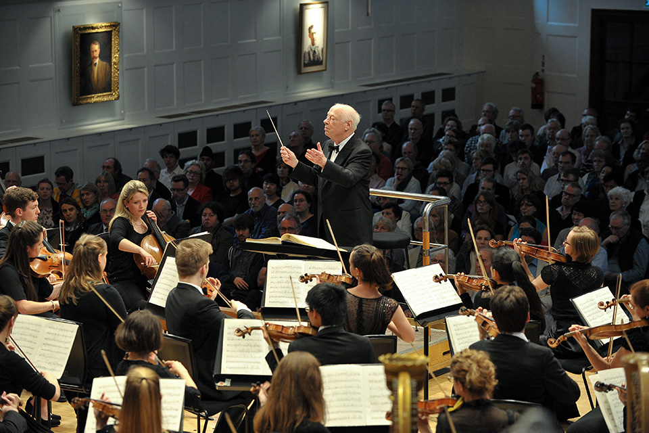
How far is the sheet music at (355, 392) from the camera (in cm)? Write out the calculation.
Edge pixels: (322, 393), (390, 393)
Real span ≈ 25.4 cm
Span in pixels = 390 - 322 = 68 px
Focal length ≈ 1810 px
Depth = focal length · real span / span in pixels = 1810 · 25.4 / 68 = 676.1 cm
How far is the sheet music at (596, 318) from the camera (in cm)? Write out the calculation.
Edge pixels: (576, 297), (607, 342)
Real span ≈ 26.8 cm
Span in pixels = √((607 - 576)² + (342 - 297)²) = 55 px
Depth = focal length · real span / span in pixels = 1810 · 26.8 / 55 = 882.0 cm
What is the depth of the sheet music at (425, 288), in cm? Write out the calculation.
Edge pixels: (392, 274), (461, 304)
Real span ≈ 38.2 cm
Span in pixels = √((461 - 392)² + (304 - 274)²) = 75 px
Depth = focal length · real span / span in pixels = 1810 · 38.2 / 75 = 921.9 cm
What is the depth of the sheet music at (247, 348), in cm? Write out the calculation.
Edge pixels: (213, 372), (272, 372)
Real span ≈ 24.9 cm
Span in pixels = 272 - 213 = 59 px
Depth = focal length · real span / span in pixels = 1810 · 24.9 / 59 = 763.9 cm
